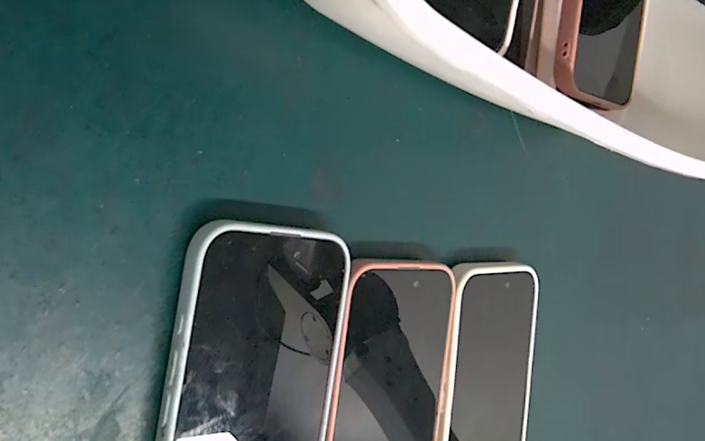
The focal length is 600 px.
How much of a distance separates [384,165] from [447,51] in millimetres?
104

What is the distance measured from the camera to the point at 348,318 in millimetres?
264

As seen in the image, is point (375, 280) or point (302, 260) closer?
point (302, 260)

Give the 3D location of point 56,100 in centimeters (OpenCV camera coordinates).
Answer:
(-9.2, -3.5, 17.5)

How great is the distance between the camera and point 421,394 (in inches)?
11.91

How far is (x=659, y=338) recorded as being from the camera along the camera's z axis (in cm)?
51.5

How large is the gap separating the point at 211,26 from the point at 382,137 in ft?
0.320

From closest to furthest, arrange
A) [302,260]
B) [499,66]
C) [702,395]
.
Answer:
[499,66]
[302,260]
[702,395]

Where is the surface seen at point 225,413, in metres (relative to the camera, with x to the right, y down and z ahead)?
(-0.048, 0.065, 0.226)

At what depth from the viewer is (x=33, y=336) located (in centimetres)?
18.2

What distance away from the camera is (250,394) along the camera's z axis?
233mm

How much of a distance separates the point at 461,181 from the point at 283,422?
5.72 inches

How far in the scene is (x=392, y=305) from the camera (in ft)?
0.924

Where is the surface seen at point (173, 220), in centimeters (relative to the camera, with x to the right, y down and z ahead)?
(-6.4, -0.1, 20.9)

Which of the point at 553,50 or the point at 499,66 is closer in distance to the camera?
the point at 499,66

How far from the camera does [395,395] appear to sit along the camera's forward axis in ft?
0.951

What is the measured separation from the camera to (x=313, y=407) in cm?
25.6

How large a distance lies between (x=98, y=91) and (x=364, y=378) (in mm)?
162

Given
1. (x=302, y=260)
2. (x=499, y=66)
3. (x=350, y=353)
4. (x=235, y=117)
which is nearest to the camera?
(x=499, y=66)

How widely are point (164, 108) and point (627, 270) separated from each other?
1.236 ft

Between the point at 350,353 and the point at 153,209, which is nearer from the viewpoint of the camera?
the point at 153,209

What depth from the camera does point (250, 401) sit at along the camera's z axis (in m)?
0.233

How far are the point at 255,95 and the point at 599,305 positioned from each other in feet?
1.018
